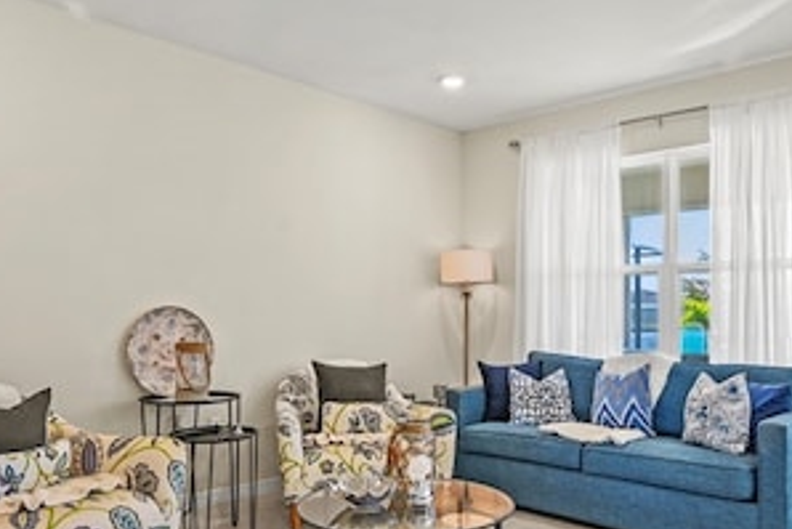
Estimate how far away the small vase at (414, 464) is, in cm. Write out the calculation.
Edges: (412, 418), (411, 508)
Actual size ≈ 32.4 cm
Size in the image = √((412 − 411)² + (508 − 418)²) = 90 px
Focal length ≈ 720 px
Depth = focal length × actual size / size in the image = 720 × 32.4 / 90 = 259.2 cm
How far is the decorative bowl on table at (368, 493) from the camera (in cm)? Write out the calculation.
Edges: (333, 487), (395, 487)
Actual size ≈ 23.1 cm
Size in the image = 395 − 333 = 62 px
Depth = focal length × actual size / size in the image = 720 × 23.1 / 62 = 268.3 cm
